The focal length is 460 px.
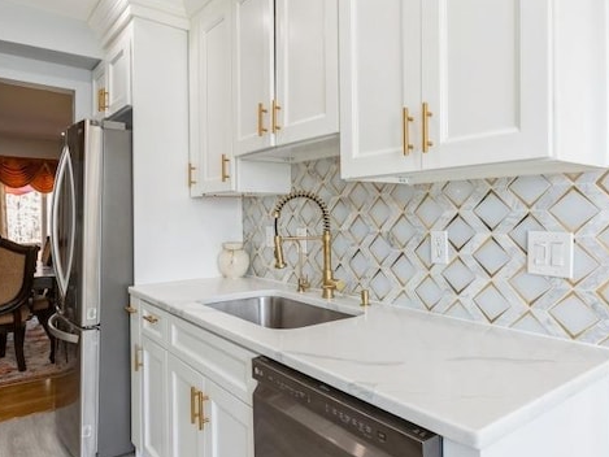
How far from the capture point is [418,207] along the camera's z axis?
1611 millimetres

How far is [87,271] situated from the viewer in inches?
89.1

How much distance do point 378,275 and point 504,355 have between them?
0.73 meters

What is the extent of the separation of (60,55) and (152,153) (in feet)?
3.39

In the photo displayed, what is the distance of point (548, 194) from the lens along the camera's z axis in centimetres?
123

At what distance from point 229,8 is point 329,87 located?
0.90 meters

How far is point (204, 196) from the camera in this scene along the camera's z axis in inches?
101

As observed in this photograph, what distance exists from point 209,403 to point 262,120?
1.08 m

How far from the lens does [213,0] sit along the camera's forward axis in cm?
225

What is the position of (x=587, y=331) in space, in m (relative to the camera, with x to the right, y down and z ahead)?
(0.74, 0.27, 1.16)

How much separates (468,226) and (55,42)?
8.61 ft

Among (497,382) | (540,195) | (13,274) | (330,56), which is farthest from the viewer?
(13,274)

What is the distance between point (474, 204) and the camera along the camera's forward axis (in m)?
1.42

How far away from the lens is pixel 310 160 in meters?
2.17

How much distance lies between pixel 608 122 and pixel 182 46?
215 centimetres

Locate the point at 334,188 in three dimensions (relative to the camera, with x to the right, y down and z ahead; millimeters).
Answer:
(134, -174, 2019)

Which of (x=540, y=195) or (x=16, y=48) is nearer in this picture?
(x=540, y=195)

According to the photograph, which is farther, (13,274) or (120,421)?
(13,274)

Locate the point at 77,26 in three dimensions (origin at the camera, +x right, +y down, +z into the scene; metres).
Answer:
(-1.36, -1.21, 2.86)

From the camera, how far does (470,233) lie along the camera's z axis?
1438mm

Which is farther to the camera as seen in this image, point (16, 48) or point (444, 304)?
point (16, 48)

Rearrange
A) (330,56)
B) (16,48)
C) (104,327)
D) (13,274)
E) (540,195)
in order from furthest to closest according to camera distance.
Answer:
(13,274) → (16,48) → (104,327) → (330,56) → (540,195)

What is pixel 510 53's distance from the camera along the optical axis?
0.99 metres
